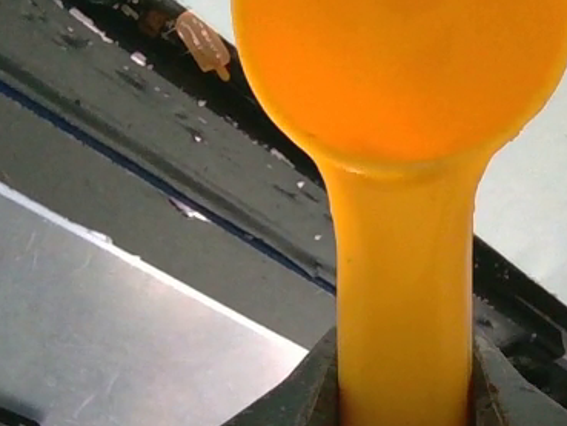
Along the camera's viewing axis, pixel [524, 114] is 95 mm out.
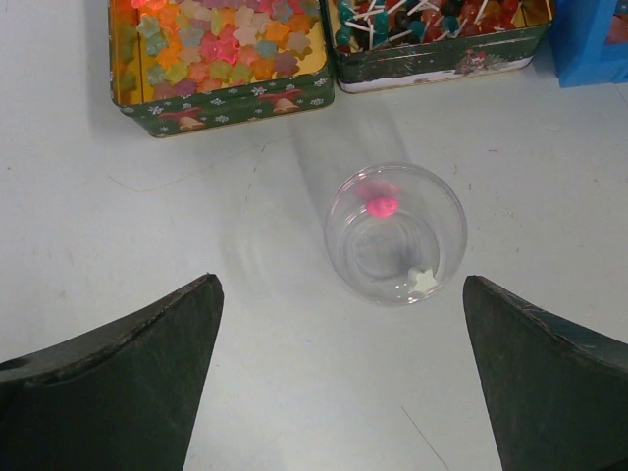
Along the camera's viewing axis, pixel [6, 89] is 415 mm out.
